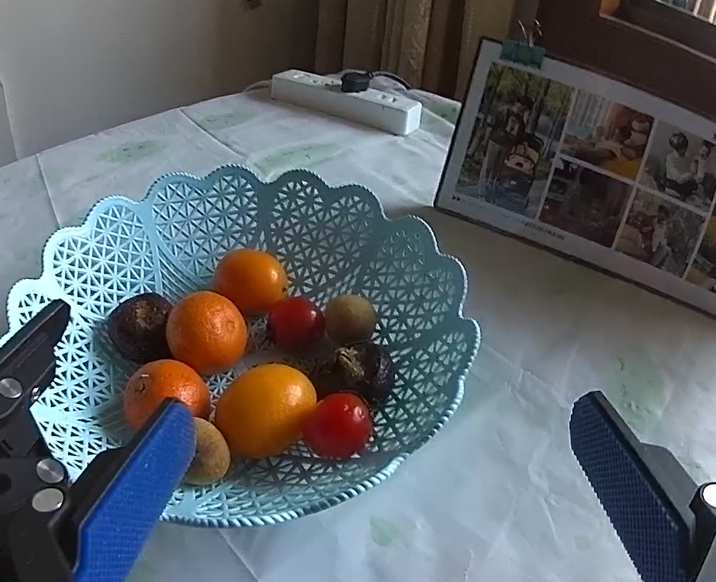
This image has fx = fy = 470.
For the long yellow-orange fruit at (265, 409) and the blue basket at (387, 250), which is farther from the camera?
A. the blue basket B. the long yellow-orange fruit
A. the blue basket
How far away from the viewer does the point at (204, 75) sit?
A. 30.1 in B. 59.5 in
A. 30.1 in
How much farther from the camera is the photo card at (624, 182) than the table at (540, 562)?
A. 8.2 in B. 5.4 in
B. 5.4 in
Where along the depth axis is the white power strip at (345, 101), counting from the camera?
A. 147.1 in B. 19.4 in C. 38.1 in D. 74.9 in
B. 19.4 in
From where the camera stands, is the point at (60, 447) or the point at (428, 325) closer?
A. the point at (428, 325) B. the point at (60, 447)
B. the point at (60, 447)
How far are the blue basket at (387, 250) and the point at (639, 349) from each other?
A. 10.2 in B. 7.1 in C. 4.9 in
B. 7.1 in
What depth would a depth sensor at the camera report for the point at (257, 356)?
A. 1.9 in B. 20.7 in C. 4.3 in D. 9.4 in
D. 9.4 in
